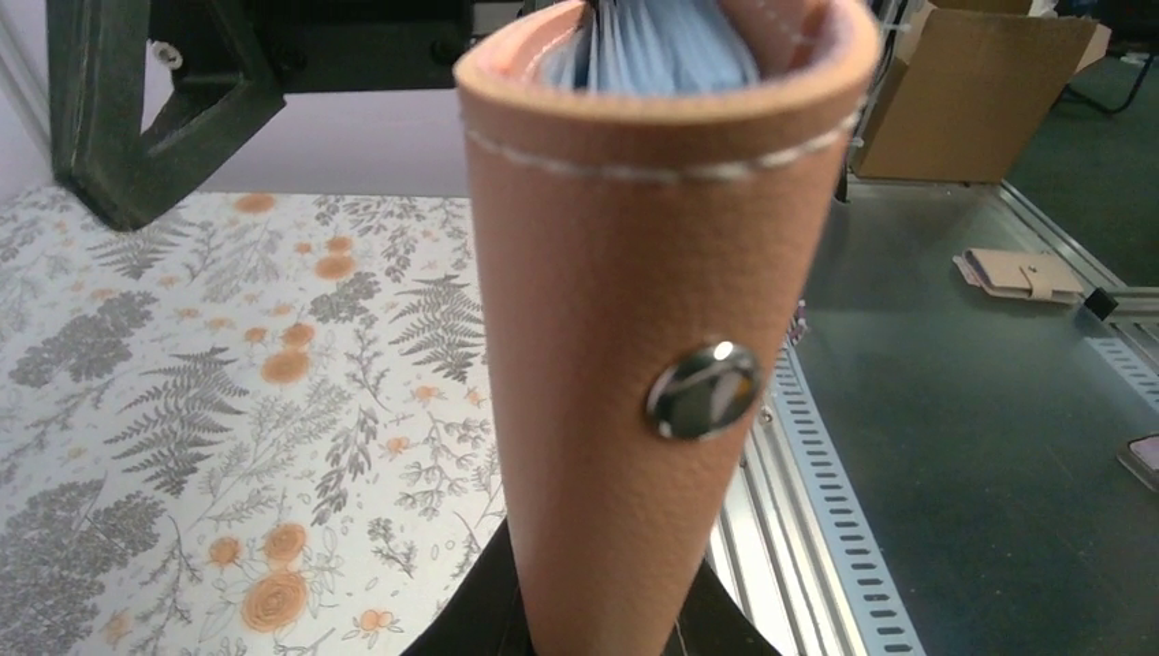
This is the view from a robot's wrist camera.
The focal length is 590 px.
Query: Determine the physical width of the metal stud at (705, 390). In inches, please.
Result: Approx. 0.4 in.
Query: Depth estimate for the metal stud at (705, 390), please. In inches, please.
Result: Approx. 2.0 in.
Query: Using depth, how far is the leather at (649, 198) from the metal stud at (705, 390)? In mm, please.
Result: Approx. 18 mm.
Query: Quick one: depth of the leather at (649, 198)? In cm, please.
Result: Approx. 4.1 cm.
